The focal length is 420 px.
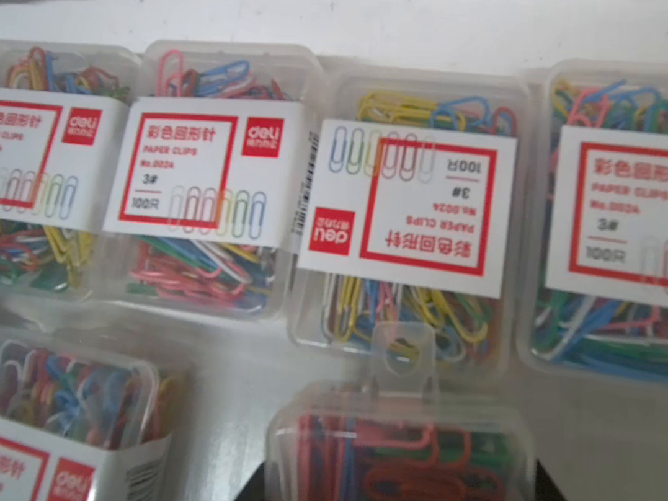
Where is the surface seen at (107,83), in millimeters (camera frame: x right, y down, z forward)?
(-65, -46, 132)

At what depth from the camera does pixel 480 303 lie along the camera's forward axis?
93mm

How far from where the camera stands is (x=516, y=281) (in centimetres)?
9.4

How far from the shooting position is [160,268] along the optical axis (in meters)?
0.12

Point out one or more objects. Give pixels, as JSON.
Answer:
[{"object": "clasped box", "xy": [403, 464]}]

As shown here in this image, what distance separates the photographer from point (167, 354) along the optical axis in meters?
0.13

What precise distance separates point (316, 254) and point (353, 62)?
6.6cm

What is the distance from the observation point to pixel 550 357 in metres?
0.09

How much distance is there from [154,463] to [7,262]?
0.07 meters

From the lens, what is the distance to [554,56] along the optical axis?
118 millimetres

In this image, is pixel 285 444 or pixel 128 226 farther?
pixel 128 226

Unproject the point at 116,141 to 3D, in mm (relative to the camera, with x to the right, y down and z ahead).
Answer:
(-60, -29, 126)

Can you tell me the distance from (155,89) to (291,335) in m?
0.08

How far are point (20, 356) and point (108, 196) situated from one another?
0.05 meters

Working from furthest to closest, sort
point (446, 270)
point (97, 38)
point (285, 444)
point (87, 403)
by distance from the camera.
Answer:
point (97, 38), point (87, 403), point (446, 270), point (285, 444)

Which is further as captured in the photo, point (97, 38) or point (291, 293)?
point (97, 38)

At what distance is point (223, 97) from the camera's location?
12.1 centimetres

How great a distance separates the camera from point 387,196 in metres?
0.10
